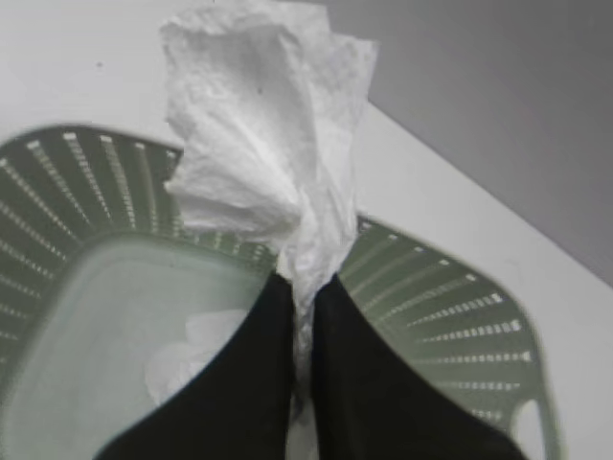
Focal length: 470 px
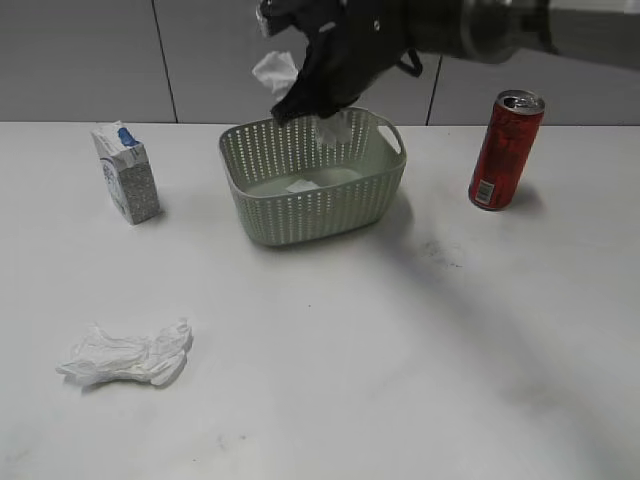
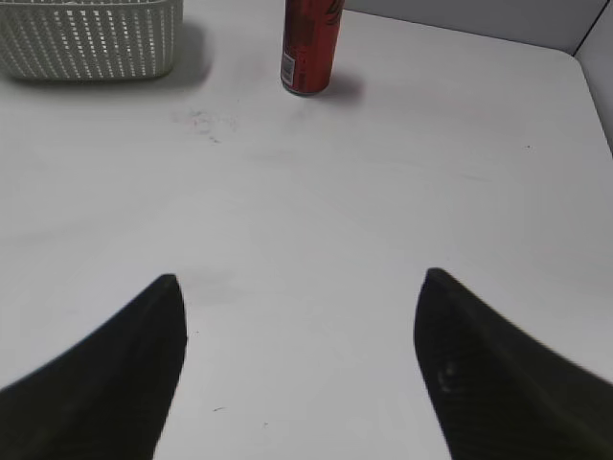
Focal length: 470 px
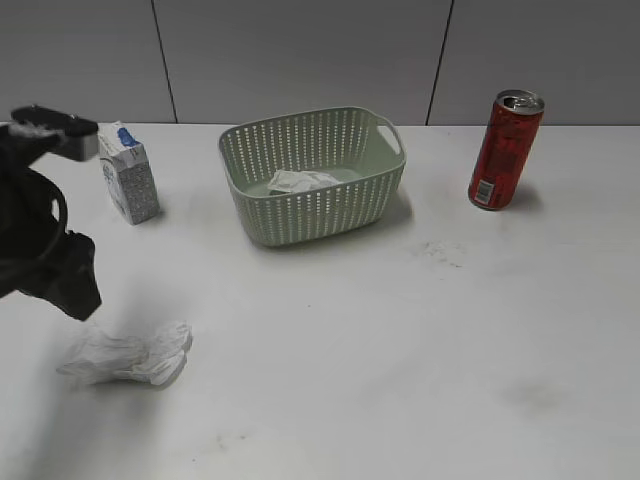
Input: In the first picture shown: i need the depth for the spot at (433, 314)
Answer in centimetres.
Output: 21.4 centimeters
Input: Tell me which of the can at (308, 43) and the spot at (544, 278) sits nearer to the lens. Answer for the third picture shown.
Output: the spot at (544, 278)
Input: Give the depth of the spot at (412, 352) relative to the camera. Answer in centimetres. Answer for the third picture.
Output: 33.7 centimeters
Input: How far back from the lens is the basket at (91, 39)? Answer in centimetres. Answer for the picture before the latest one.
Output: 43.4 centimeters
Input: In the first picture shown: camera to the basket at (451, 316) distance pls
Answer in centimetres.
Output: 20.6 centimeters
